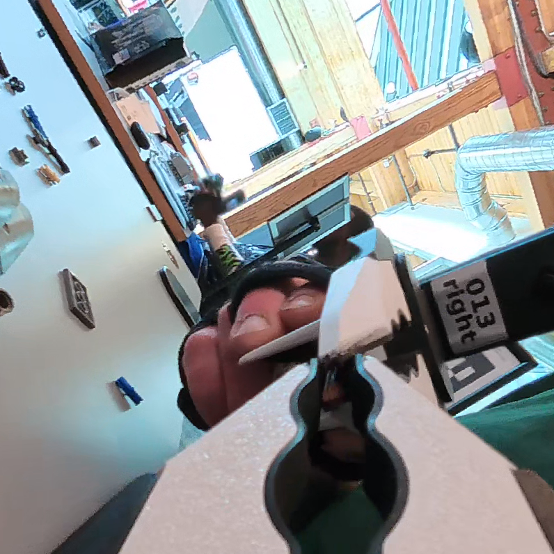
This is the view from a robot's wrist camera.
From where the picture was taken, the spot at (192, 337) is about 24.3 centimeters away.
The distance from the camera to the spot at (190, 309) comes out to 57.7 centimeters.
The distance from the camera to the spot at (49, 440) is 19.2 centimeters.
